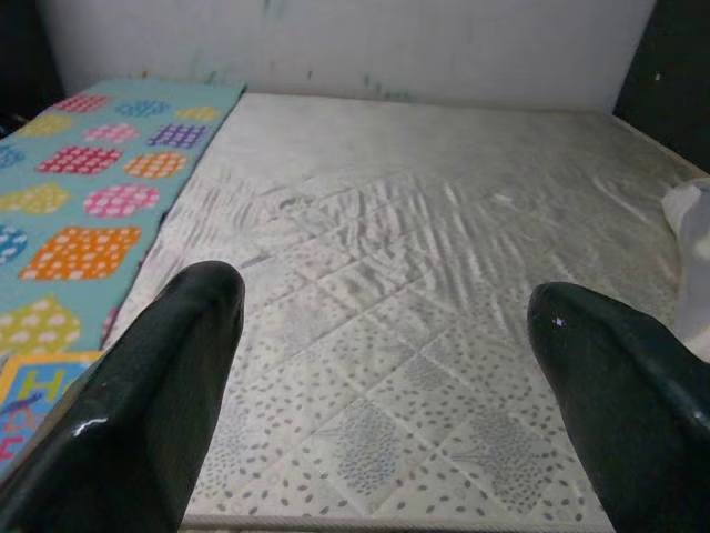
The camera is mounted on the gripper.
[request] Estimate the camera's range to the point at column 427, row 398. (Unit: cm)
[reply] 49.4
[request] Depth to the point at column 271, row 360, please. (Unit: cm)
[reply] 52.2
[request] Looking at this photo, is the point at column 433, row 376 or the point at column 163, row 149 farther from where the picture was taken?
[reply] point at column 163, row 149
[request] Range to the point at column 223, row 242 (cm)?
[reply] 71.0
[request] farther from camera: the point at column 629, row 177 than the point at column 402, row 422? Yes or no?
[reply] Yes.
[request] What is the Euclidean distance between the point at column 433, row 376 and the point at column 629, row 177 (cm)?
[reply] 82.6
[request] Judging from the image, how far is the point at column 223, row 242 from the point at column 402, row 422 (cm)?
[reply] 40.3
